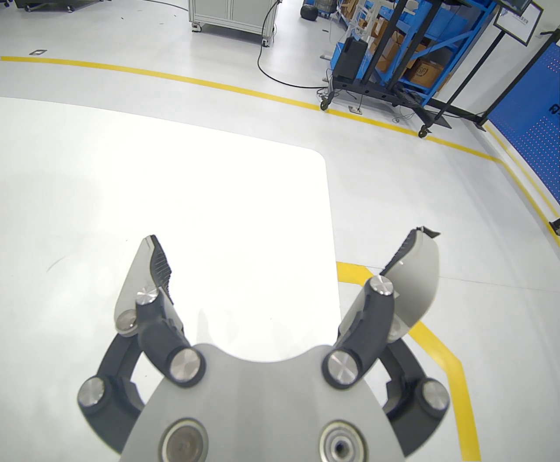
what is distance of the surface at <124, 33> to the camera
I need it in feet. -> Roughly 6.9 ft from the viewpoint.
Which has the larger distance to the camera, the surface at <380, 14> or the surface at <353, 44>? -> The surface at <380, 14> is the farther one.
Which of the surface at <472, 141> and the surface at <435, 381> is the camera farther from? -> The surface at <472, 141> sits farther back.
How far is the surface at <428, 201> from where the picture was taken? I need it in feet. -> Around 4.5 ft.
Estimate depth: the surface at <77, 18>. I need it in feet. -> Roughly 7.3 ft.
